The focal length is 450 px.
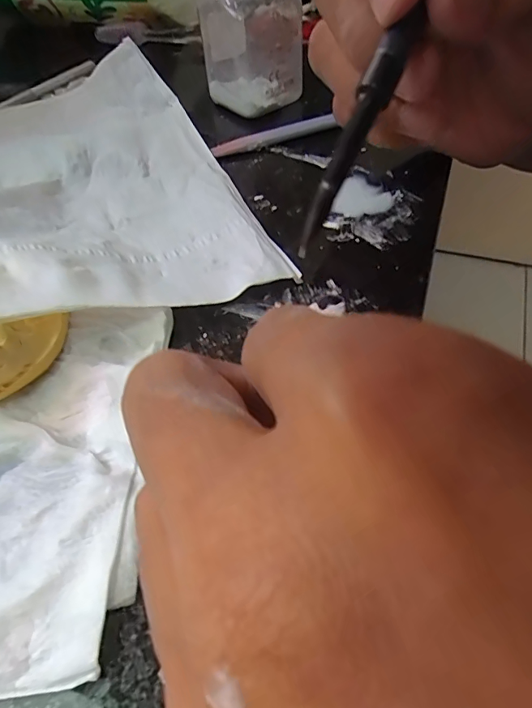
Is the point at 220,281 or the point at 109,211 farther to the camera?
the point at 109,211

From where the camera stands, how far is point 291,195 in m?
0.196

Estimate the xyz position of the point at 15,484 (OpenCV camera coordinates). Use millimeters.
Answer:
(-66, 34, 118)

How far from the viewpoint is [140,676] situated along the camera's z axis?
0.091 meters

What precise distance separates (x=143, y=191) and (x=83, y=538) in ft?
0.487

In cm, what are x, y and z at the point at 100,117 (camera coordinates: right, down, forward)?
(-8.5, -12.1, 23.0)

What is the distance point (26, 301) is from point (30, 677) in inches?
3.65

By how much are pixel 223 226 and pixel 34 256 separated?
2.69 inches

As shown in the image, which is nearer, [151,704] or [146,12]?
[151,704]

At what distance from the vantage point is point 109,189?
0.662 feet

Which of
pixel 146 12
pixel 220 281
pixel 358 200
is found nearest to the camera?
pixel 220 281

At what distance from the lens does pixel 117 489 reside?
11.0 cm

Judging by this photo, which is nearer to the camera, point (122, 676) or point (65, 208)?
point (122, 676)

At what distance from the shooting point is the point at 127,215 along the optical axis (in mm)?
190

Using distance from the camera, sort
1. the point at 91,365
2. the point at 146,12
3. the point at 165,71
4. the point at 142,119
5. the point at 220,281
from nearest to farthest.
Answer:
the point at 91,365 → the point at 220,281 → the point at 142,119 → the point at 146,12 → the point at 165,71

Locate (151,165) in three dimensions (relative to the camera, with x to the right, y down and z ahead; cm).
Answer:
(-5.4, -8.7, 20.9)

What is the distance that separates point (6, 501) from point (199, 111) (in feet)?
1.133

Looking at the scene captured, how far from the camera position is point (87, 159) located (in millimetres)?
211

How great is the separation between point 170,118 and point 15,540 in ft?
0.675

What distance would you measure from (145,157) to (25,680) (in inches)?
7.84

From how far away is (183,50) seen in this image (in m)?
0.320

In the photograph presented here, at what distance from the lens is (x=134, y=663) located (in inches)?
3.65

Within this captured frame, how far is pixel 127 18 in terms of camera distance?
12.61 inches
